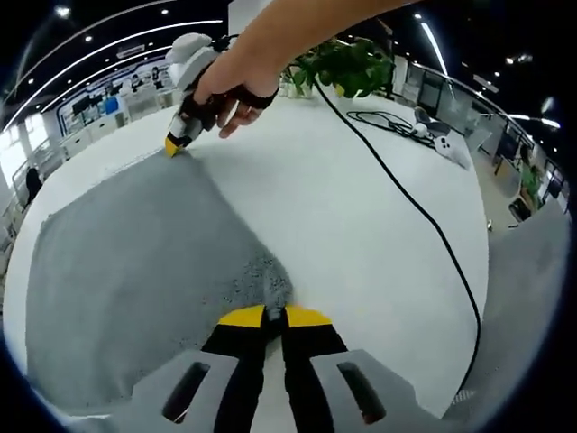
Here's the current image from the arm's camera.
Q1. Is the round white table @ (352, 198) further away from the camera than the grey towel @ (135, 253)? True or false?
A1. True

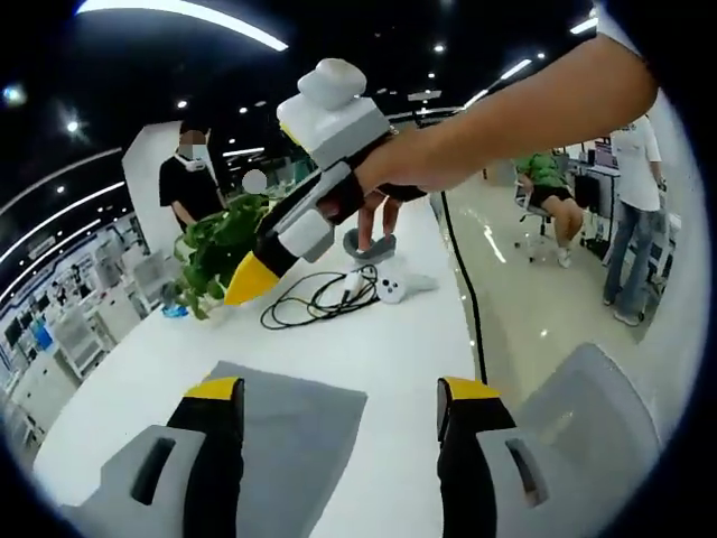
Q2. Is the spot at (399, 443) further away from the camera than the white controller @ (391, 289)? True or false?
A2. False

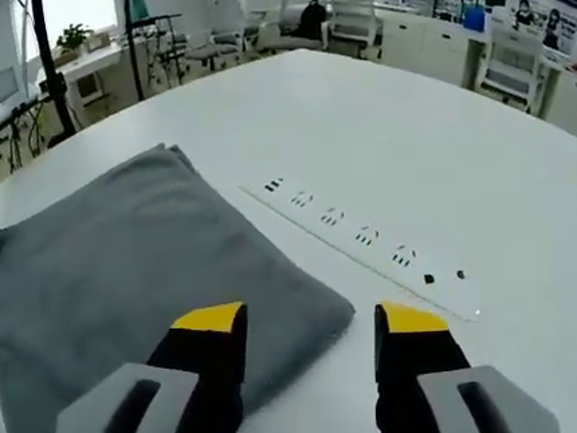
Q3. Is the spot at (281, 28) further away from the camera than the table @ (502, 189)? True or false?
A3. True

